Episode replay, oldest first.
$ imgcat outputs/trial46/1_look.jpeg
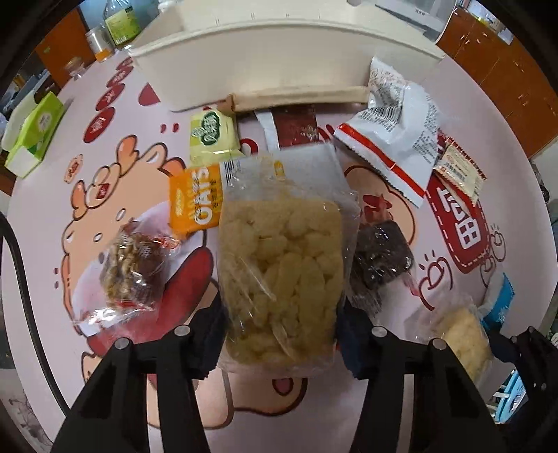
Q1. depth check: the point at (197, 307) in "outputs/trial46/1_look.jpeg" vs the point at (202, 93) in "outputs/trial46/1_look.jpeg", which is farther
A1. point at (202, 93) in "outputs/trial46/1_look.jpeg"

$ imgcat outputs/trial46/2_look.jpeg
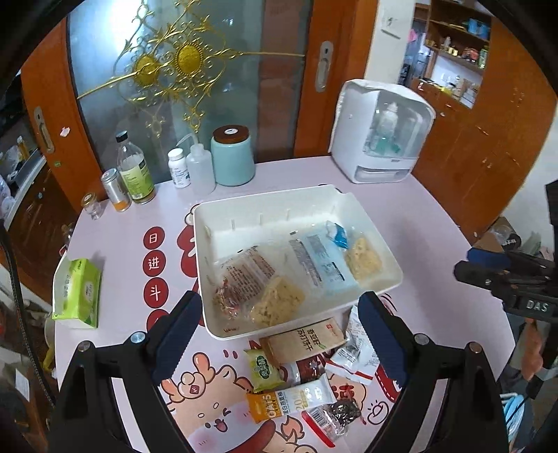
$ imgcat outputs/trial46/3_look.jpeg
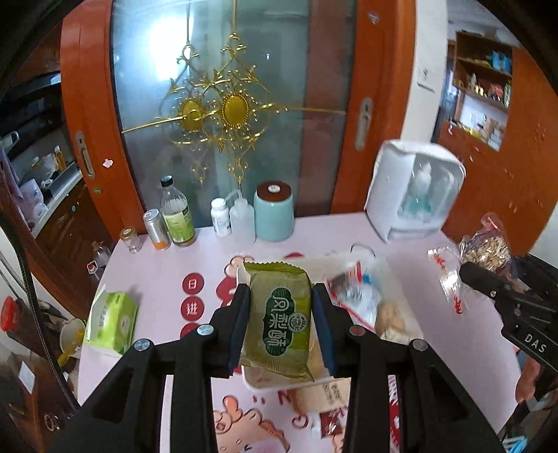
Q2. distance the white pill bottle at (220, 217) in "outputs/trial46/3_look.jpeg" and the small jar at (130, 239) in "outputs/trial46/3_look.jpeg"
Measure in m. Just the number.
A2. 0.275

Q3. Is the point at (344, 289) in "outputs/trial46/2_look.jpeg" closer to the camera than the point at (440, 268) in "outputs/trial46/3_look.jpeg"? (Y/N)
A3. Y

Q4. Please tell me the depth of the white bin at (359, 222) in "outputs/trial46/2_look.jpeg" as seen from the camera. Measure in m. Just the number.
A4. 0.406

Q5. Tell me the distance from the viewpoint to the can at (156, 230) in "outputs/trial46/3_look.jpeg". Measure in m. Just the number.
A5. 0.495

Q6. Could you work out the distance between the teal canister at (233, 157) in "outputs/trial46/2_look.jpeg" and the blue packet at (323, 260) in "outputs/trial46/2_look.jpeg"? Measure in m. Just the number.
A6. 0.302

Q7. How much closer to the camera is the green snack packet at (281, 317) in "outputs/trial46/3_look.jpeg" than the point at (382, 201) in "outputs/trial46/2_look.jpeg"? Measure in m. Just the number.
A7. 0.444

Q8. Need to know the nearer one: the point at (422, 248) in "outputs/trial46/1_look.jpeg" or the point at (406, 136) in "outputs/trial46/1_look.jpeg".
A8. point at (406, 136) in "outputs/trial46/1_look.jpeg"

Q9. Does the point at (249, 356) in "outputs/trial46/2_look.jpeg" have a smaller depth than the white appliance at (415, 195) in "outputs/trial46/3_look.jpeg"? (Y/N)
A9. Y

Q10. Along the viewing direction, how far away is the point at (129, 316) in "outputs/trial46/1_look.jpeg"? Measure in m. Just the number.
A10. 0.122

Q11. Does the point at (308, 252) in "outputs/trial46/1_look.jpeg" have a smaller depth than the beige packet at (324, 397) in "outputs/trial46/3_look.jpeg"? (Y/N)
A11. Y

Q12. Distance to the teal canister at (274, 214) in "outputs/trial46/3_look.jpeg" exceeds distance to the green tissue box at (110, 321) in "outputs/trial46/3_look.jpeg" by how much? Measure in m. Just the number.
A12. 0.216

